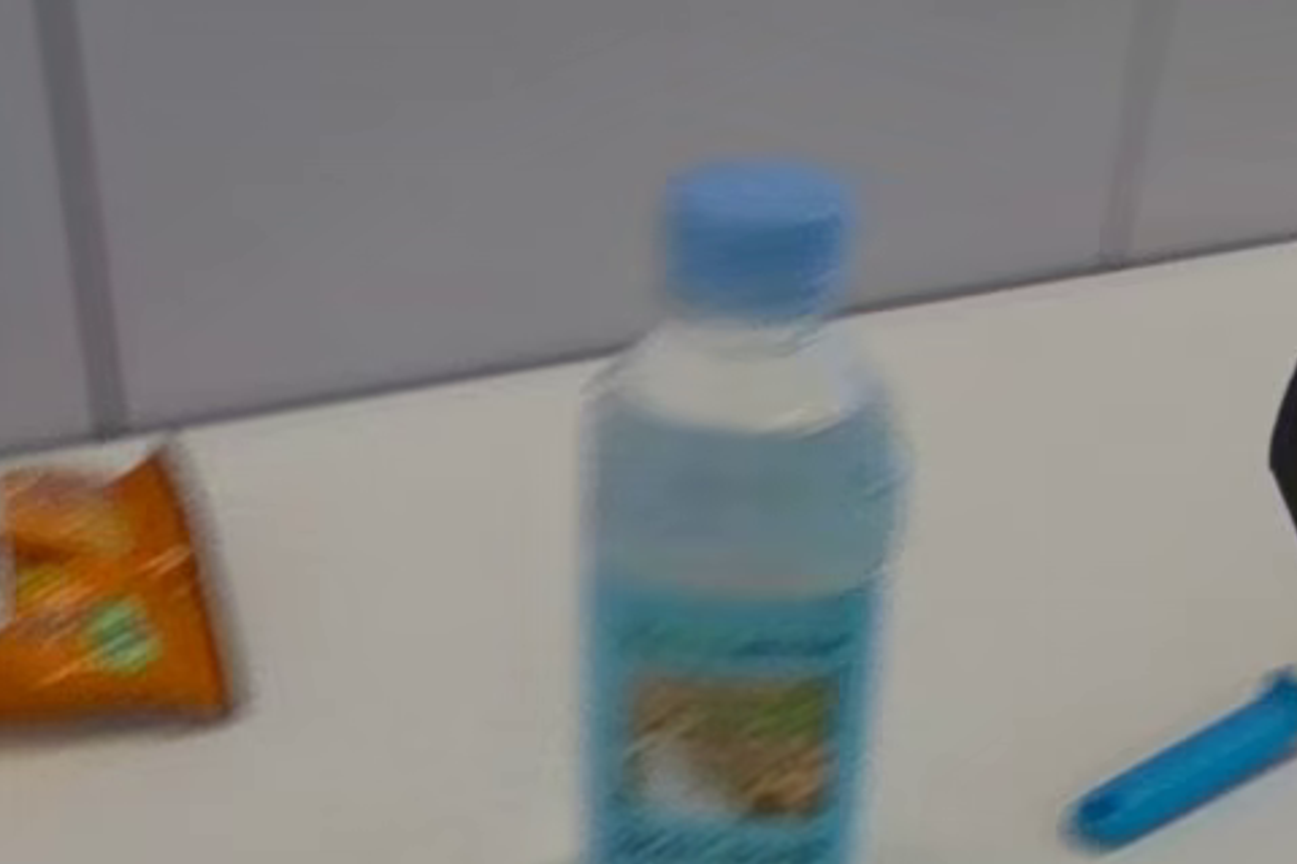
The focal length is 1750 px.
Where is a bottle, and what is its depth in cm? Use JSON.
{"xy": [740, 415], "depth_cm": 30.5}
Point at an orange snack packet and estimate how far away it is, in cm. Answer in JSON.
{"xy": [77, 637], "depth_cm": 45.0}
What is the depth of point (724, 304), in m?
0.301
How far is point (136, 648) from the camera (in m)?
0.453
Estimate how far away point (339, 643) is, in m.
0.488
